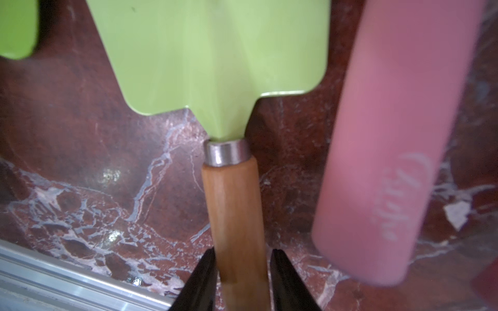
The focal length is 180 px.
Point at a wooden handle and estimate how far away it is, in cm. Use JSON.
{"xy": [232, 182], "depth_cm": 6.3}
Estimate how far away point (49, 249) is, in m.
0.137
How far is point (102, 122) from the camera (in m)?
0.083
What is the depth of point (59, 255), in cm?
13.9
